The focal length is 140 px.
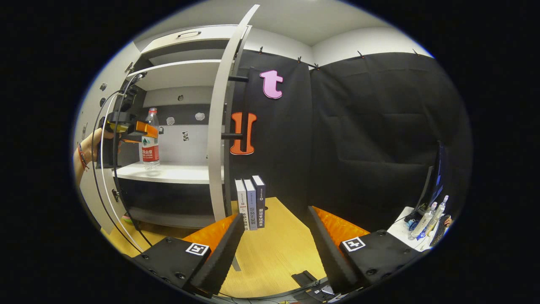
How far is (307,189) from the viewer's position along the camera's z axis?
102.7 cm

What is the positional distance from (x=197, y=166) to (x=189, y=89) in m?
0.439

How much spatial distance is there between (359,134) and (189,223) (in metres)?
1.057

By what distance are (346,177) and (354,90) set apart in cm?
69.7

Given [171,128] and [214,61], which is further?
[171,128]

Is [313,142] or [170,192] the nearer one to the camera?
[170,192]

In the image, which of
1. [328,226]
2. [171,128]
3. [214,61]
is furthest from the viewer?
[171,128]

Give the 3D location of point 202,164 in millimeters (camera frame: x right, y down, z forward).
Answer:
(-311, 49, 556)

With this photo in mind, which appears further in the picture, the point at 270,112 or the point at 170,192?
the point at 270,112

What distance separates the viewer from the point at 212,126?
125 mm

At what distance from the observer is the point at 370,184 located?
26.42 inches

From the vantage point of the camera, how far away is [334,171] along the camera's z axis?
88.2cm

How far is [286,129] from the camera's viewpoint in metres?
0.896

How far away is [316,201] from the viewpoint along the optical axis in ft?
3.232

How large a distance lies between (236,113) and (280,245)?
789 millimetres

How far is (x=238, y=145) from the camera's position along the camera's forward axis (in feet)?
2.491

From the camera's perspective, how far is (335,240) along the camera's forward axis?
0.074 metres

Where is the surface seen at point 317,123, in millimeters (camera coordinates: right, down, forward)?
(360, -275, 970)

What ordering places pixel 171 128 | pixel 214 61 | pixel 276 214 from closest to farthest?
pixel 214 61 < pixel 171 128 < pixel 276 214

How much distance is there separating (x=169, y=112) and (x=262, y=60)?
794 millimetres

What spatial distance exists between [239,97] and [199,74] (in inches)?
14.57

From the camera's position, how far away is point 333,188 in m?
0.880

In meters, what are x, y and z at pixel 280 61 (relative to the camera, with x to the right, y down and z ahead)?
(0.082, -0.869, 0.847)
